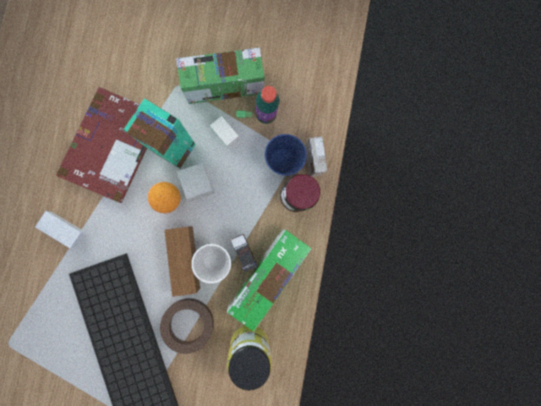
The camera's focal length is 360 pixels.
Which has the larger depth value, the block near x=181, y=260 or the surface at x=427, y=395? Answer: surface at x=427, y=395
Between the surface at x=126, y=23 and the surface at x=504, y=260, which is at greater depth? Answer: surface at x=504, y=260
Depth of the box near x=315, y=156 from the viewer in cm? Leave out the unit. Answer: 77
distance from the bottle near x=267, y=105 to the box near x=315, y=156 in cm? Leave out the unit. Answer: 15
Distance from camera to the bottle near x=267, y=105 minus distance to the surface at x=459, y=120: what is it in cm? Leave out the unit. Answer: -105
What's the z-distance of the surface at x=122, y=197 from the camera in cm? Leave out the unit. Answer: 80
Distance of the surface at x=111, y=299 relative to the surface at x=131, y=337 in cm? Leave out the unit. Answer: 9
